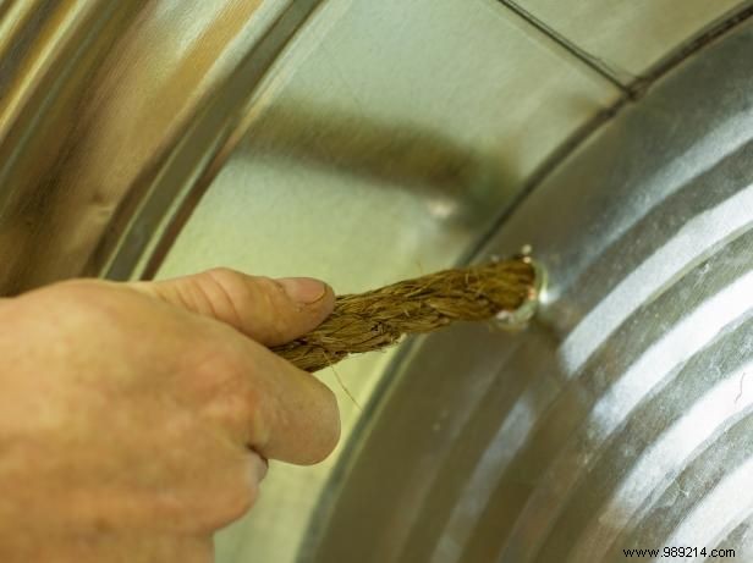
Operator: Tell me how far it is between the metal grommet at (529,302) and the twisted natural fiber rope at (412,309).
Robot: Around 2.9 inches.
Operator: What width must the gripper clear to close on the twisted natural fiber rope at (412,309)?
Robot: Around 0.6 inches.
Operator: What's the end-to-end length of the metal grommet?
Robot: Around 1.0 inches.
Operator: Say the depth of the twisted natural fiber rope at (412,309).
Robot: Around 17.1 inches.
